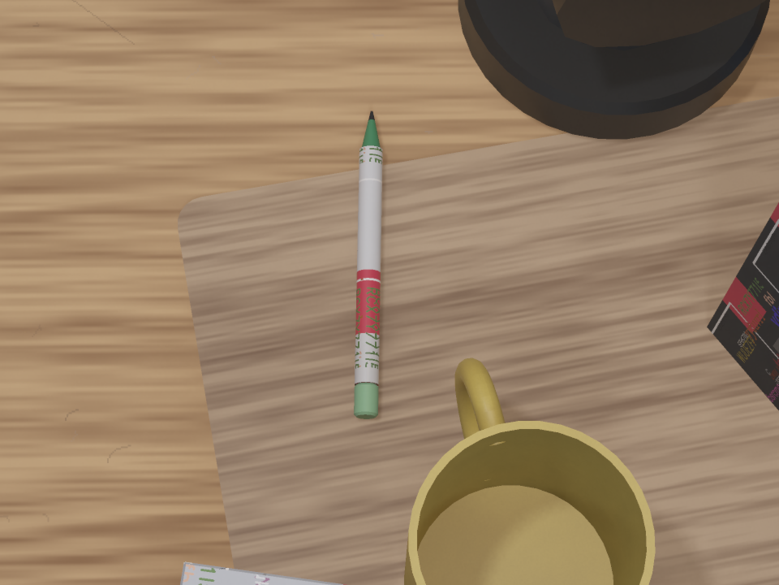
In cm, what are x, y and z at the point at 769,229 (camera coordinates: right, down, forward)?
(13.4, -2.2, 69.7)

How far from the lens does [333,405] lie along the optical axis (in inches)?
31.88

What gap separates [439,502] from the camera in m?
0.76

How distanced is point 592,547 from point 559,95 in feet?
0.61

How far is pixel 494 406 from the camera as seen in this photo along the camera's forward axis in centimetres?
71.8

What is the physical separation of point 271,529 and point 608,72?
0.23m

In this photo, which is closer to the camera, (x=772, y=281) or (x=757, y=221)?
(x=772, y=281)

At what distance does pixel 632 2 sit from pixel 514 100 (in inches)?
4.60

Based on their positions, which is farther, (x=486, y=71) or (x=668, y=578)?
(x=486, y=71)

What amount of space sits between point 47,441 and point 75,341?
0.04 metres

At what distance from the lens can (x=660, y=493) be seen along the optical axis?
0.80 m

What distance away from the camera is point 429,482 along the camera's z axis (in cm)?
69.6

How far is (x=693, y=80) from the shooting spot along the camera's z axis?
81.6 cm

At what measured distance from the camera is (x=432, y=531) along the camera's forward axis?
79.0 cm

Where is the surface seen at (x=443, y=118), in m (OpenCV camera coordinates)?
(0.023, -0.075, 0.850)

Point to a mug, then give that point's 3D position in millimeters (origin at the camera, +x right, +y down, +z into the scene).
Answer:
[526,504], at (55, 86, 794)

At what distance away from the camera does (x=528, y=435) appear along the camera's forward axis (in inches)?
28.03
